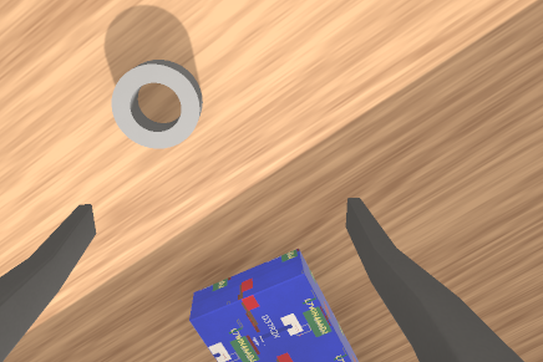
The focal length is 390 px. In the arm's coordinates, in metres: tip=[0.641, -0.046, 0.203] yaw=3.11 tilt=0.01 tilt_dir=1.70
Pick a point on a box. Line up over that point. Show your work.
Box: at (278, 334)
Going straight down, the gripper lands at: (231, 111)
Error right in the image ≈ 0.030 m
Error up in the image ≈ -0.162 m
Image right, in the arm's axes = (cos(yaw), sin(yaw)) = (cos(3.11), sin(3.11)) = (-1.000, 0.032)
Image up, in the arm's axes = (-sin(yaw), cos(yaw)) = (-0.032, -1.000)
Move = error right × image right + error up × image up = 0.030 × (-1.000, 0.032) + (-0.162) × (-0.032, -1.000) = (-0.025, 0.163) m
Goal = tip + move = (0.641, -0.046) + (-0.025, 0.163) = (0.616, 0.117) m
Distance to move = √((-0.025)² + 0.163²) = 0.165 m
Lined up before moving (within 0.02 m)? 0.165 ≥ 0.02, so no
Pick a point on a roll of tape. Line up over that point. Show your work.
Roll of tape: at (136, 117)
Going straight down, the gripper lands at: (231, 111)
Error right in the image ≈ -0.061 m
Error up in the image ≈ 0.001 m
Image right, in the arm's axes = (cos(yaw), sin(yaw)) = (cos(3.11), sin(3.11)) = (-1.000, 0.032)
Image up, in the arm's axes = (-sin(yaw), cos(yaw)) = (-0.032, -1.000)
Move = error right × image right + error up × image up = -0.061 × (-1.000, 0.032) + 0.001 × (-0.032, -1.000) = (0.061, -0.003) m
Goal = tip + move = (0.641, -0.046) + (0.061, -0.003) = (0.702, -0.049) m
Distance to move = √(0.061² + (-0.003)²) = 0.061 m
Lined up before moving (within 0.02 m)? 0.061 ≥ 0.02, so no
